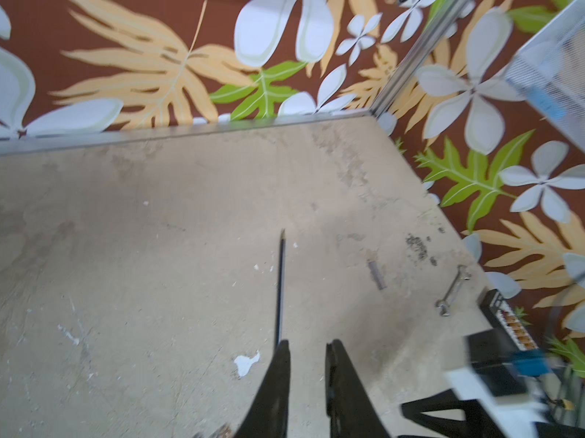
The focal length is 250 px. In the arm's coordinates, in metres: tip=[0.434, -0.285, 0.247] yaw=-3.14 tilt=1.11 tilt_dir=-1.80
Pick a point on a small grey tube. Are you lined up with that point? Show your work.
Small grey tube: at (375, 272)
Spot straight below the gripper: (222, 378)
Gap right in the image ≈ 0.231 m
Gap up in the image ≈ 0.152 m
Image right, in the arm's axes = (cos(yaw), sin(yaw)) = (cos(-3.14), sin(-3.14)) = (-1.000, -0.002)
Image up, in the arm's axes = (-sin(yaw), cos(yaw)) = (0.002, -1.000)
Move = gap right × image right + gap up × image up = 0.231 × (-1.000, -0.002) + 0.152 × (0.002, -1.000) = (-0.231, -0.152) m
Goal = tip + move = (0.434, -0.285) + (-0.231, -0.152) = (0.203, -0.437) m
Distance to move = √((-0.231)² + (-0.152)²) = 0.277 m
Lined up (within 0.02 m)? 0.277 ≥ 0.02, so no
